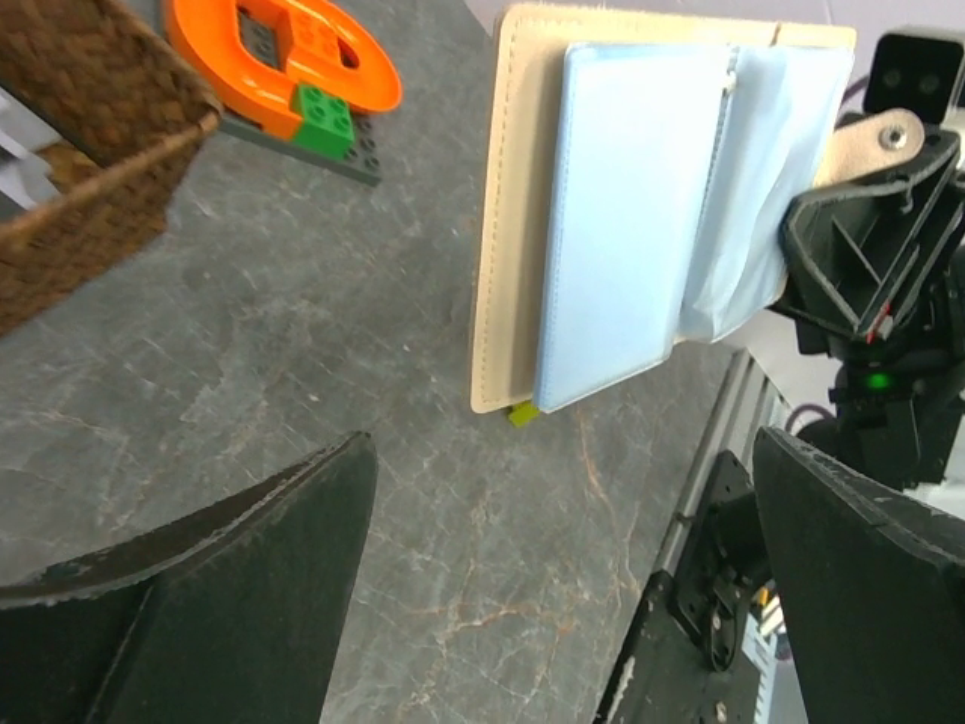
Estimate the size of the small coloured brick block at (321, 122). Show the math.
Actual span ≈ 3.6 cm
Endpoints: (311, 150), (332, 95)
Span in pixels = √((332 − 311)² + (150 − 95)²) = 59 px
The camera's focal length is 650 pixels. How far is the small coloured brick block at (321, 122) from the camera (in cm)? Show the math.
Distance = focal length × actual span ÷ span in pixels = 650 × 3.6 ÷ 59 = 39.7 cm
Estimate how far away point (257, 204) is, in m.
0.347
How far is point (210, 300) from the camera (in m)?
0.301
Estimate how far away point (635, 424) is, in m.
0.517
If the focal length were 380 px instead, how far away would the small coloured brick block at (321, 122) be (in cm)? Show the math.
Distance = focal length × actual span ÷ span in pixels = 380 × 3.6 ÷ 59 = 23.2 cm
